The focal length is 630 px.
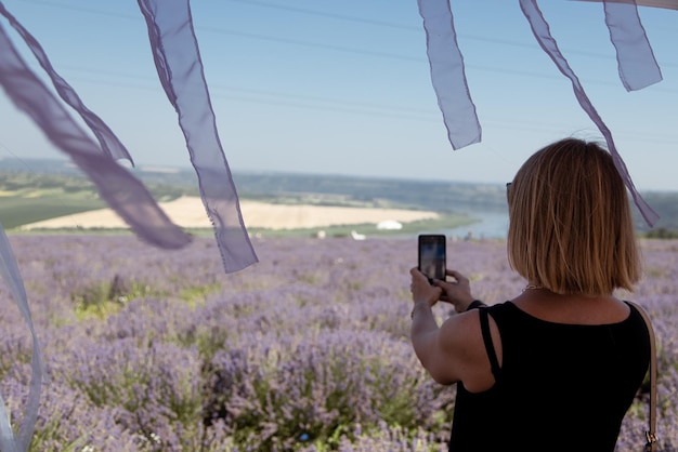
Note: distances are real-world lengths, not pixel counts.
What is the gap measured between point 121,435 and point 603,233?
1.70 metres

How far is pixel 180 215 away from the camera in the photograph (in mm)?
1165

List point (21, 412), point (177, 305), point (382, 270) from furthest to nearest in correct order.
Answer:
point (382, 270) > point (177, 305) > point (21, 412)

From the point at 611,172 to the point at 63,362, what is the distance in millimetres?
2440

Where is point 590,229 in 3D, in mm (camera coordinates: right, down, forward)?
(425, 6, 1067)

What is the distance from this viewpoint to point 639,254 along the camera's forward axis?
45.7 inches

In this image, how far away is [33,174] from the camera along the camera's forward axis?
48.4 inches

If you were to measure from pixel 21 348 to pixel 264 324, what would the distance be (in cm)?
123

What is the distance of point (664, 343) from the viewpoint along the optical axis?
128 inches

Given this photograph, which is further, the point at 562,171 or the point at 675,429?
the point at 675,429

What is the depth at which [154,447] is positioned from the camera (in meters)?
2.34

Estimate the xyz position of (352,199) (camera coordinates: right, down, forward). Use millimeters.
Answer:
(1006, -1971, 46969)

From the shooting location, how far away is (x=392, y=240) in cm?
1475

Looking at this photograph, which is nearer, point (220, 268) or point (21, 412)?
point (21, 412)

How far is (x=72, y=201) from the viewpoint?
46.1 inches

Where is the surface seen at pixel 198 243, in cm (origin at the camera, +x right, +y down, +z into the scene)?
(-255, 32, 1149)

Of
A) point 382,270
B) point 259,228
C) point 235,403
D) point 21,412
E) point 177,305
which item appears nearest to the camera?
point 21,412

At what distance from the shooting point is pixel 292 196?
38125mm

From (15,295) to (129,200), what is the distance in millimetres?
258

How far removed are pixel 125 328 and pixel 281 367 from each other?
4.11 ft

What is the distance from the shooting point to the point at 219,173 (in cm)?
116

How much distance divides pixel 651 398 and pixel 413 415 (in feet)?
5.06

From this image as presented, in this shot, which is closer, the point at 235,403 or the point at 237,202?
the point at 237,202
